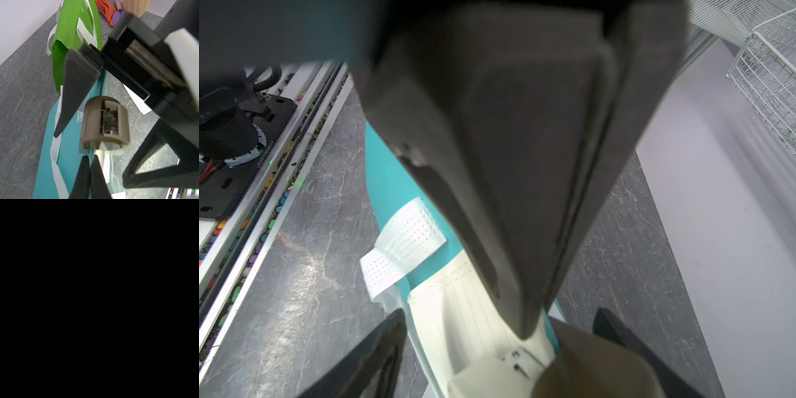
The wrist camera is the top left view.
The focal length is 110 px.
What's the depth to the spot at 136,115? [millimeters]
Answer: 390 millimeters
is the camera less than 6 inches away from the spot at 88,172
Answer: yes
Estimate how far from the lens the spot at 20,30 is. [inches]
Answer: 17.1 inches
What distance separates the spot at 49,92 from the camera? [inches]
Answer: 15.5 inches
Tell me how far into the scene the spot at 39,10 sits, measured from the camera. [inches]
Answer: 18.4 inches
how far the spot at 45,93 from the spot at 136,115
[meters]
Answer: 0.328 meters
